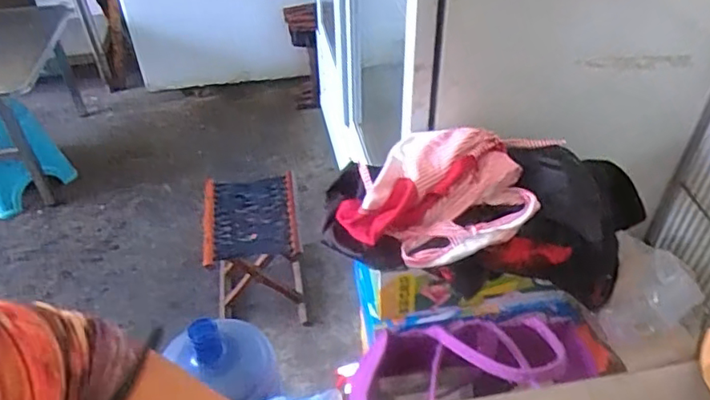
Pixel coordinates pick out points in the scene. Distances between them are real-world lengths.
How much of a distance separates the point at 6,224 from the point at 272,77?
112.2 cm

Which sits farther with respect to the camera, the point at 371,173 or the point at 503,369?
the point at 371,173

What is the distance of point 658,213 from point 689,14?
0.453 m

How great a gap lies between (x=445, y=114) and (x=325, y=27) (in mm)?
1304

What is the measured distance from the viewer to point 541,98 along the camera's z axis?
1.018 m

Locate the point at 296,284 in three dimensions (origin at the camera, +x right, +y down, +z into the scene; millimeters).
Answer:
(-162, 236, 1593)

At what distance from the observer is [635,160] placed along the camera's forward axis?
1.153 metres

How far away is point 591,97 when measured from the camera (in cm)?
102.6

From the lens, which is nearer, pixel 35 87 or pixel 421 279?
pixel 421 279

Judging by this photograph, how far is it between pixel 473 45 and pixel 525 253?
1.110ft

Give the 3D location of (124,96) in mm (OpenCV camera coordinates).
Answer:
(-956, -429, 2353)

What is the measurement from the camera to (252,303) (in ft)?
5.194

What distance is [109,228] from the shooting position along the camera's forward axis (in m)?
1.833

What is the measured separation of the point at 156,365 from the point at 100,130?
211.5 cm

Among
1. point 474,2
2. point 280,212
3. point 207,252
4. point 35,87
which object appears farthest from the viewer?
point 35,87

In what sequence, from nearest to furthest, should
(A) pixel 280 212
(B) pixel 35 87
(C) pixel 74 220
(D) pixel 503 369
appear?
(D) pixel 503 369 → (A) pixel 280 212 → (C) pixel 74 220 → (B) pixel 35 87

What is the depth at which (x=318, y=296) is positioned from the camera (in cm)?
165.8

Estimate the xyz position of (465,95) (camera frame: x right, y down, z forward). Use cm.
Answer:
(19.2, -18.2, 100.2)

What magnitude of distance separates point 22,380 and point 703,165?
118.4 cm

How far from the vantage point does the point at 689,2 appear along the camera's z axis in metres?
0.892

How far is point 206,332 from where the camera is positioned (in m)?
1.052

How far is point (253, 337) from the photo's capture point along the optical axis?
1151mm

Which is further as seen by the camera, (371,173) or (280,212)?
(280,212)
